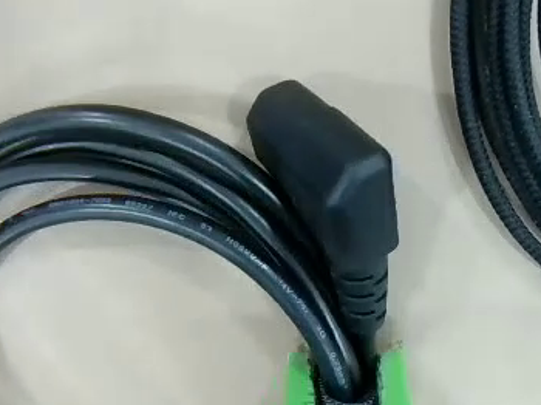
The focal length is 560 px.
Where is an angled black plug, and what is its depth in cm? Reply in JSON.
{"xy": [326, 180], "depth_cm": 10.2}
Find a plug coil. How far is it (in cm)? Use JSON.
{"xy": [297, 288], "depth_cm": 12.7}
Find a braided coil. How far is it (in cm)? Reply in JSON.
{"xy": [498, 135], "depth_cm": 13.1}
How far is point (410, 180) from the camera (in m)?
0.142
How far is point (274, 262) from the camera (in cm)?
12.7
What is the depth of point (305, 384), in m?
0.130
